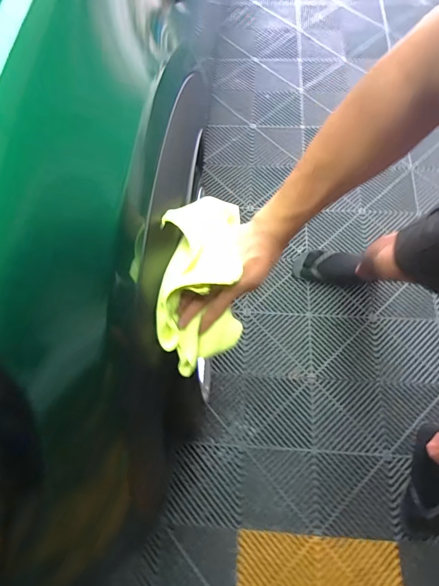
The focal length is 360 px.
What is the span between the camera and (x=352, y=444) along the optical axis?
1.03m

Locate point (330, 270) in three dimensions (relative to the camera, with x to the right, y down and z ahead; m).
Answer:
(0.361, -0.072, 1.177)

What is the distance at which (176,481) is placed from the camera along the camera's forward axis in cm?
100.4

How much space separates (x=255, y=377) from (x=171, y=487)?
38.1 centimetres

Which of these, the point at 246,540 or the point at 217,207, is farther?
the point at 246,540

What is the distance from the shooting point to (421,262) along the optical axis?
583 mm

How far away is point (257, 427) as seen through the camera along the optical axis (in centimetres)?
105.5

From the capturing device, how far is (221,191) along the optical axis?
1.38 meters

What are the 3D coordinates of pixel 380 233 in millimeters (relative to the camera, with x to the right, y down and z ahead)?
(577, -213, 1297)

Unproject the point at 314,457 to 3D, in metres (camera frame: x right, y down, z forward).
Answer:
(0.267, 0.461, 1.019)

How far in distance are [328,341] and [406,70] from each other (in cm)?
95.1

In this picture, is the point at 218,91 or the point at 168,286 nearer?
the point at 168,286

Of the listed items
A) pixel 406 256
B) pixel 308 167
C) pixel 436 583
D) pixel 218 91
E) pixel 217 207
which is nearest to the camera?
pixel 308 167

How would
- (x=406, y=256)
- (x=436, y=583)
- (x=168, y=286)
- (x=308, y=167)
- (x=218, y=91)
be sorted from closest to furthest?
(x=308, y=167) < (x=168, y=286) < (x=406, y=256) < (x=436, y=583) < (x=218, y=91)

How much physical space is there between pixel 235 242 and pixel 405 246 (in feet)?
1.01

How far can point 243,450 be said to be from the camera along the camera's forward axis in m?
1.03

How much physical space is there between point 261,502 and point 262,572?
15.6 cm

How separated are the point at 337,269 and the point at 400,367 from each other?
14.05 inches

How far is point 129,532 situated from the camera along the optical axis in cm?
93.9

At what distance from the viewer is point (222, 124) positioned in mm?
1488

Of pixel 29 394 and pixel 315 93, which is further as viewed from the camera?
pixel 315 93

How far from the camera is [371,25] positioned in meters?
1.72

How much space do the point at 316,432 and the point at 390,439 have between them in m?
0.20
